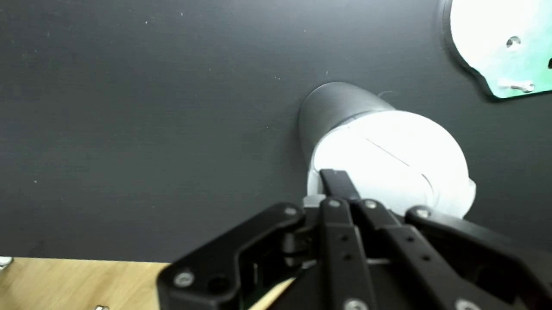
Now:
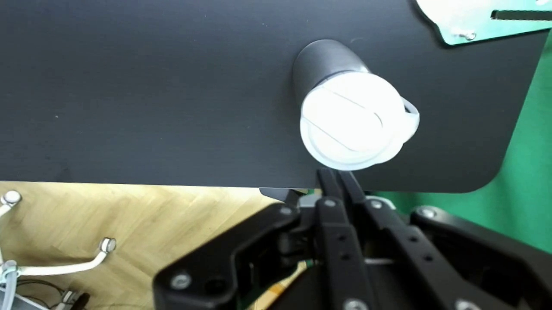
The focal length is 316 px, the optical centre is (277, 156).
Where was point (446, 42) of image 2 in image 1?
[496, 95]
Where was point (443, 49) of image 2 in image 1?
[491, 103]
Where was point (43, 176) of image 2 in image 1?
[14, 249]
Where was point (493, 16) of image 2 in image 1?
[550, 65]
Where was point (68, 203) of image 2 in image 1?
[62, 265]
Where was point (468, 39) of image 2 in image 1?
[525, 92]
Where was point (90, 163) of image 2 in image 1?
[69, 235]
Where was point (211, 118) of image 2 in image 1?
[212, 183]
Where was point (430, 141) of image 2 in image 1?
[479, 211]
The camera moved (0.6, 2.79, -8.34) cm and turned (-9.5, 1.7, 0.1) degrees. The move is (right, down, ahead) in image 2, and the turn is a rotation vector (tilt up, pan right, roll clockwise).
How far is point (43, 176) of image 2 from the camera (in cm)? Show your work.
Match in image 1: (14, 249)
Lens distortion: small
Corrected for the turn = (14, 249) rotated by (9.5, -1.7, -0.1) degrees = (7, 196)
Shift in x = 7 - 43 = -36 px
Pixels from centre = 7 - 277 = -270 px
Depth = (focal length * move right - pixels from centre * move ahead) / shift = (316 * 0.6 - (-270) * (-8.34)) / (-36) = (189.6 - 2251.8) / (-36) = -2062.2 / (-36) = 57.3 cm
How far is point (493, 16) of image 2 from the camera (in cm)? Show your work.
Match in image 1: (550, 65)
Lens distortion: small
Corrected for the turn = (550, 65) rotated by (9.5, -1.7, -0.1) degrees = (550, 8)
Shift in x = 550 - 493 = 57 px
Pixels from centre = 550 - 277 = 273 px
Depth = (focal length * move right - pixels from centre * move ahead) / shift = (316 * 0.6 - 273 * (-8.34)) / 57 = (189.6 - (-2276.82)) / 57 = 2466.42 / 57 = 43.3 cm
